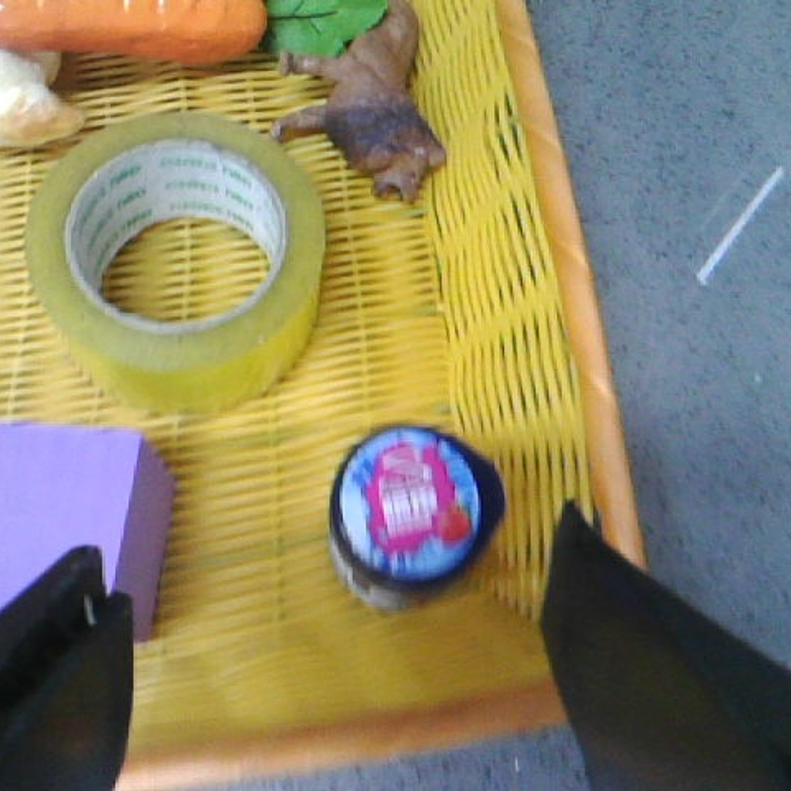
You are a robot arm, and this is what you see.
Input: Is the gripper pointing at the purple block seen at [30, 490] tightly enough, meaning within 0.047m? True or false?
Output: False.
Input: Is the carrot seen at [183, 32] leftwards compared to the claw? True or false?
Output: True.
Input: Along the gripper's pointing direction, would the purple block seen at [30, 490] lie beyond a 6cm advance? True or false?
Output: True.
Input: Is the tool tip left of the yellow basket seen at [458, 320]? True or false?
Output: True.
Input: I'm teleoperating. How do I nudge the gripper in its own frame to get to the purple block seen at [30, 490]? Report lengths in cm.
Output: 9.3cm left, 5.2cm down, 12.7cm forward.
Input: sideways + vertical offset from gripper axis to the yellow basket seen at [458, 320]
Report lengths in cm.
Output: 5.4cm right, 2.5cm down.
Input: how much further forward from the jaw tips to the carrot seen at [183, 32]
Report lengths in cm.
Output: 28.3cm.
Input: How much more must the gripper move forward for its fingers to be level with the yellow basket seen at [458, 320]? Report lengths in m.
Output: 0.224m.
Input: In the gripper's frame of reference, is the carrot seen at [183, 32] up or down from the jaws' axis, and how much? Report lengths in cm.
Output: 8.6cm up.
